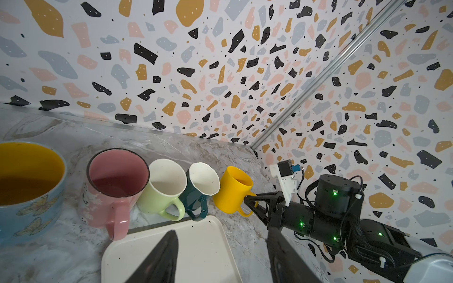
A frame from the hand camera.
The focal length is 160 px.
Which should a helper touch first if told to work through the objects from left to right in this photo, the pink mug at [117, 178] or the blue butterfly mug at [40, 177]? -> the blue butterfly mug
In image pixels, stepping by dx = x of the blue butterfly mug at [40, 177] minus x of the yellow mug at [236, 183] moves you which way, left or right? -> left
Moving straight from the camera at a steady speed, which of the yellow mug at [236, 183] or the blue butterfly mug at [40, 177] would be reached later? -> the yellow mug
If the yellow mug at [236, 183] and the blue butterfly mug at [40, 177] swapped places, would the yellow mug at [236, 183] end up farther from the camera than it is now? -> no
Seen from the camera, is the motion left or right when the hand shifts sideways from where the yellow mug at [236, 183] is to where the pink mug at [117, 178] is? -> left
